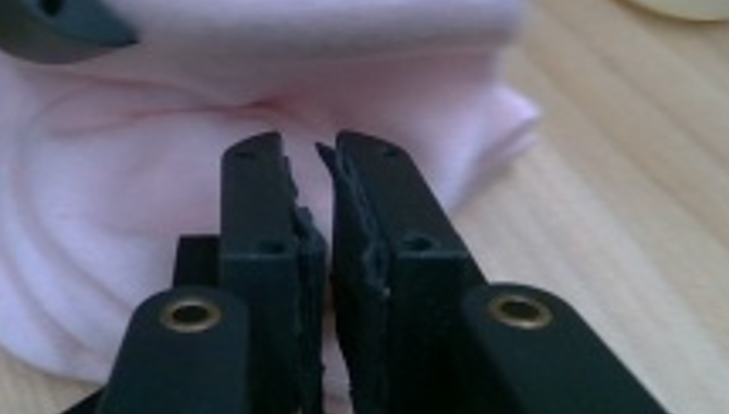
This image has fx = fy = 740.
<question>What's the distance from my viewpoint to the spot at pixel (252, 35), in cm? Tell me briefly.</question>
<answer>Close to 8 cm.</answer>
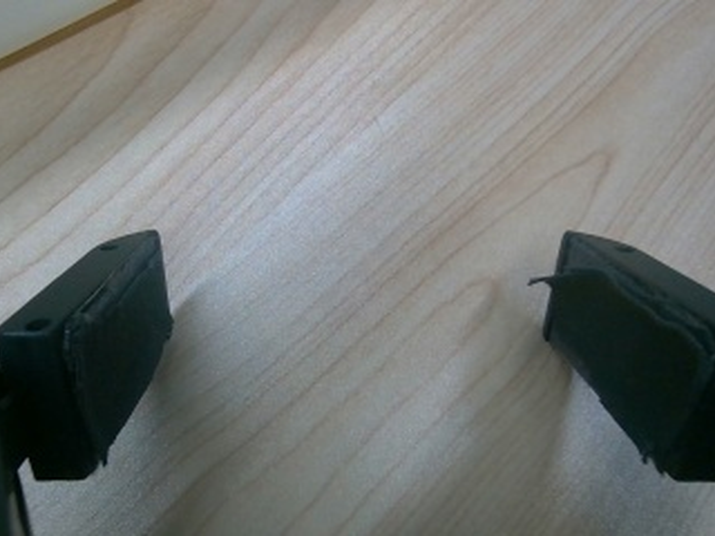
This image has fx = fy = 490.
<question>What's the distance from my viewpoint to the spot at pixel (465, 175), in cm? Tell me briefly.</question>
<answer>Close to 12 cm.</answer>
